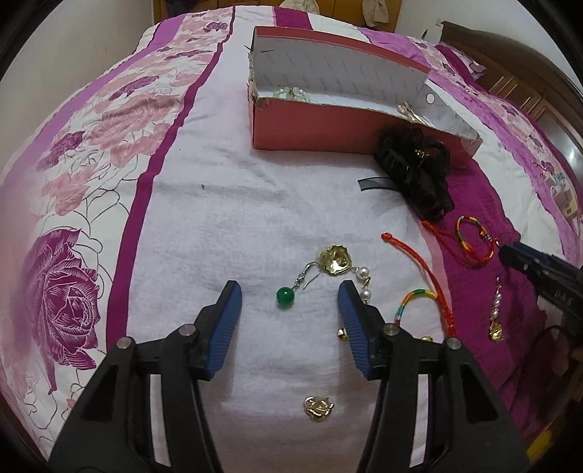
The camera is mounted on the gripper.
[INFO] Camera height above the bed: 0.116 m
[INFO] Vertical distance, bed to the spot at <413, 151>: 0.034 m
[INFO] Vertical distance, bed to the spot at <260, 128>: 0.020 m
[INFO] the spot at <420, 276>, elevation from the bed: 0.000 m
